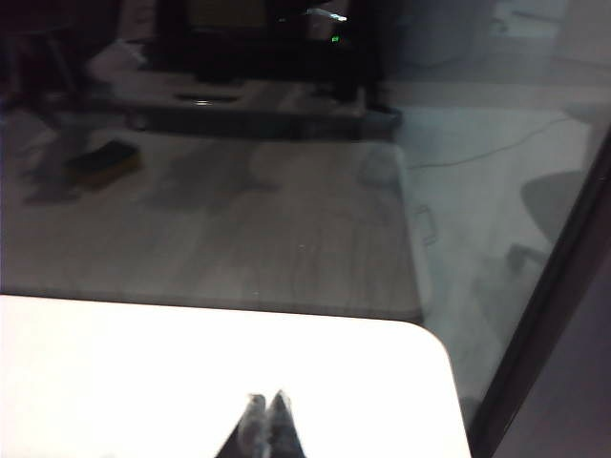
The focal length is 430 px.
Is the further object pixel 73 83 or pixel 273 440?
pixel 73 83

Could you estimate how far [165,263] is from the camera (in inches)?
19.66

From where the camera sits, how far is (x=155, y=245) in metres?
0.484

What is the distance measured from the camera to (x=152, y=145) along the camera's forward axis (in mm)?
408

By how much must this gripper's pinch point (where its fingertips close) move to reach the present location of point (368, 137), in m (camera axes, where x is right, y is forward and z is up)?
(0.062, 0.303, 0.120)

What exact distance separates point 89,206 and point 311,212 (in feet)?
0.761

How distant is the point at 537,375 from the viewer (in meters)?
0.509

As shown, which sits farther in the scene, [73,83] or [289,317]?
[289,317]

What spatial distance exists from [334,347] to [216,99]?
28.7 centimetres

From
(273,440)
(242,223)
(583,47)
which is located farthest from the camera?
(242,223)

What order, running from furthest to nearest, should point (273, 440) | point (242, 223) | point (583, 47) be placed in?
point (242, 223) → point (583, 47) → point (273, 440)

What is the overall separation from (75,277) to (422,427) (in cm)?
41.9

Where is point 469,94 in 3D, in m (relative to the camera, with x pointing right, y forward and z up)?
(0.137, 0.376, 0.114)

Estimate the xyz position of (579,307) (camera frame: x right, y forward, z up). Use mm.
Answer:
(269, 439, -81)

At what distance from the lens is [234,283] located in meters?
0.514

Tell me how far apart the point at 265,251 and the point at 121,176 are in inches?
6.50

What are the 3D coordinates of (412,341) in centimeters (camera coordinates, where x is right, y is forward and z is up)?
(11.6, 49.7, -13.0)

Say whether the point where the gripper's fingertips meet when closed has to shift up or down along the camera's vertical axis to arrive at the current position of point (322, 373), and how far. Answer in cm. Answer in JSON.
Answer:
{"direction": "down", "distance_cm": 11.6}

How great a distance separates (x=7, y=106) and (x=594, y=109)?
0.520 m

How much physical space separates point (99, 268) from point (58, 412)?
0.526ft

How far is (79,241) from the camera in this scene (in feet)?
1.589

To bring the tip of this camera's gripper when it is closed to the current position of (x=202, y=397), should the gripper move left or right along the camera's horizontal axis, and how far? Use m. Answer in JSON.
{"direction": "left", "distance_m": 0.097}

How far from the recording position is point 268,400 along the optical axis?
16.89 inches

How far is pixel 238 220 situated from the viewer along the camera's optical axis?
0.458 metres

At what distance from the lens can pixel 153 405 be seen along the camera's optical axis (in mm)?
421

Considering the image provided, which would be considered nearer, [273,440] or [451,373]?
[273,440]

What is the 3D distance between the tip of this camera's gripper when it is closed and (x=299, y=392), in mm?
365
